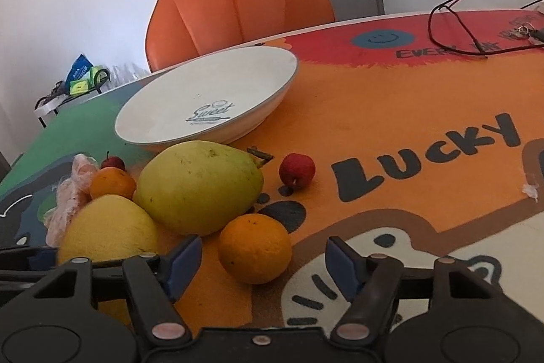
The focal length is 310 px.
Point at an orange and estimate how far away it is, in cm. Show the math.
Position in the image: (254, 248)
Edge pixels: (224, 269), (285, 228)
Span in pixels = sqrt((285 - 224)^2 + (269 - 228)^2) = 73 px
Real span ≈ 4.0 cm
Depth = focal length * real span / span in pixels = 310 * 4.0 / 73 = 17.0 cm
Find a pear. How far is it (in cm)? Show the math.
Position in the image: (196, 188)
Edge pixels: (163, 224), (233, 147)
Span in pixels = sqrt((233 - 163)^2 + (224 - 147)^2) = 104 px
Real span ≈ 6.4 cm
Depth = focal length * real span / span in pixels = 310 * 6.4 / 104 = 19.1 cm
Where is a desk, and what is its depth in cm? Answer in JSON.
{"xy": [400, 123], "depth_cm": 24.9}
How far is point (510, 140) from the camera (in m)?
0.195
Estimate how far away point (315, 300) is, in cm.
15.3
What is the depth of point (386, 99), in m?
0.282
